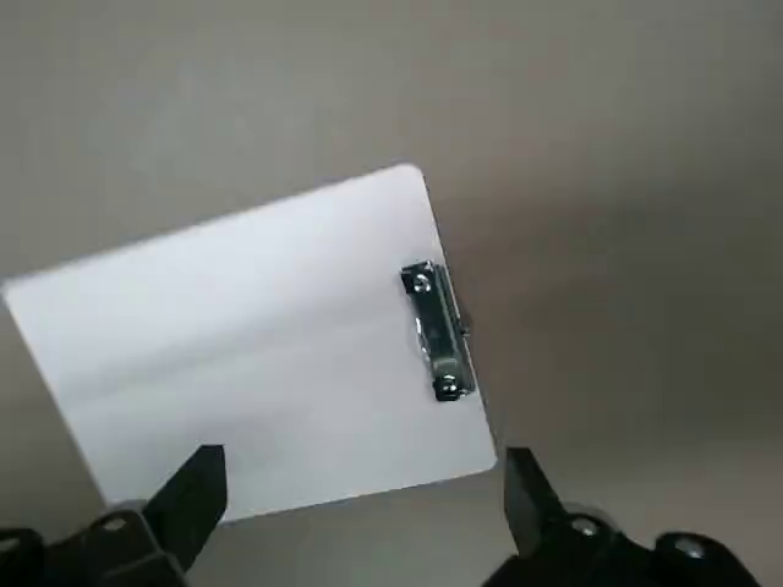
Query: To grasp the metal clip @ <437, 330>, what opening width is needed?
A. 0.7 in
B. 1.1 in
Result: B.
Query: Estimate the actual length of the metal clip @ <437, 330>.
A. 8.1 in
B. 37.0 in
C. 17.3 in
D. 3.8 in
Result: D.
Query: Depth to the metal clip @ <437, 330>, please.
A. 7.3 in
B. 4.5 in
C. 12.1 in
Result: C.
